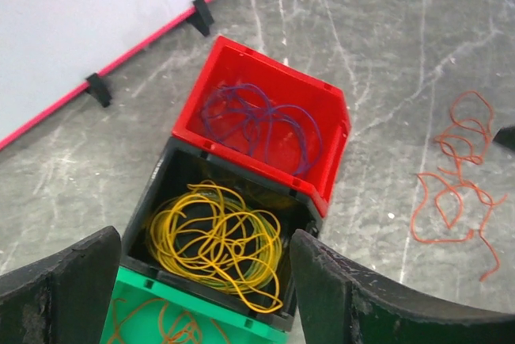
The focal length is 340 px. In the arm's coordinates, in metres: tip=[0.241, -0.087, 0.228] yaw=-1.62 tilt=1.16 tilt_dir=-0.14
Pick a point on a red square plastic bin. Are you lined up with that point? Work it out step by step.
Red square plastic bin: at (236, 66)
Where the gripper would land if lowered straight down: (172, 261)
Offset right in the picture ≈ 0.054 m
Offset up in the picture ≈ 0.198 m
Picture right, in the arm's axes = (cos(yaw), sin(yaw)) = (cos(-1.62), sin(-1.62)) = (-0.049, -0.999)
Picture up, in the arm's axes = (-sin(yaw), cos(yaw)) = (0.999, -0.049)
Move = offset right * picture right + offset up * picture up = 0.054 * (-0.049, -0.999) + 0.198 * (0.999, -0.049) = (0.195, -0.064) m
Target = tip + move = (0.241, -0.087) + (0.195, -0.064) = (0.436, -0.151) m
Length of the move = sqrt(0.195^2 + (-0.064)^2) = 0.205 m
Lined up (within 0.02 m)? 0.205 >= 0.02, so no
